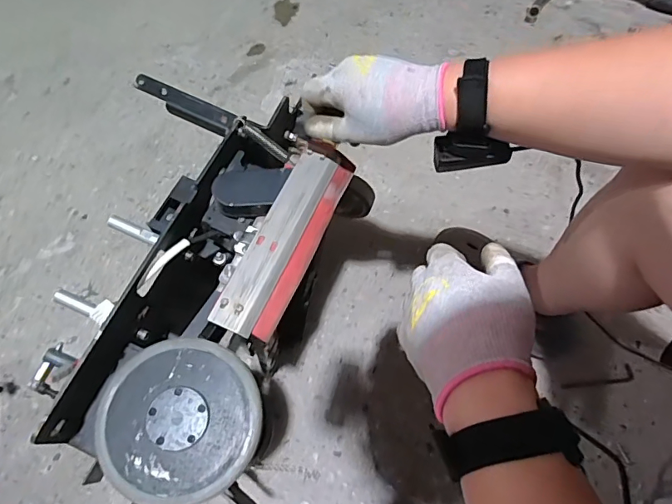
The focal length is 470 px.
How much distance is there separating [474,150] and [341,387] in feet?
1.644

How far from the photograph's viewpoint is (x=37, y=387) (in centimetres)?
58.8

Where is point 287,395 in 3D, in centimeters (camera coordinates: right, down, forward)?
(-8.4, 24.7, 80.4)

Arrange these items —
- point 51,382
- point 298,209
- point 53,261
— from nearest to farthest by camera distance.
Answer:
point 298,209 < point 51,382 < point 53,261

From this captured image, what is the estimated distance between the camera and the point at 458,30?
121.6 cm

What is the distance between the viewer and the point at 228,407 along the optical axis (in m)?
0.430

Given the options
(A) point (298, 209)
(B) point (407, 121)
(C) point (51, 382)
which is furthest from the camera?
(C) point (51, 382)

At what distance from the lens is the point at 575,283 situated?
1.871 feet

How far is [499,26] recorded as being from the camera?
1232 millimetres

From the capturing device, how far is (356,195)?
761 mm

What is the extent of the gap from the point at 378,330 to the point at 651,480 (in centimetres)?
48.3

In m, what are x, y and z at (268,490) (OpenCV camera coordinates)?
(-0.106, 0.373, 0.731)

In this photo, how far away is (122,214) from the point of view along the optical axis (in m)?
0.975

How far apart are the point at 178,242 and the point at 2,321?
618mm

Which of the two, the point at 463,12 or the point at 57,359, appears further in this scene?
the point at 463,12

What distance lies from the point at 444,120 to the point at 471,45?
0.923 metres

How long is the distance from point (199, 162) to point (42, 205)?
0.338 m

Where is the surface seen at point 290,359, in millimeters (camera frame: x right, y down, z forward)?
(-80, 189, 823)

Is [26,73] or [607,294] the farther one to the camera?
[26,73]

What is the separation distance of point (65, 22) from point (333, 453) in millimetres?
1279

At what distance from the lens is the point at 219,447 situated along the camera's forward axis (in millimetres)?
415

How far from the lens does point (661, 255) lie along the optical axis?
0.406 m

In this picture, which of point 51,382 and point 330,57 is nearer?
point 51,382
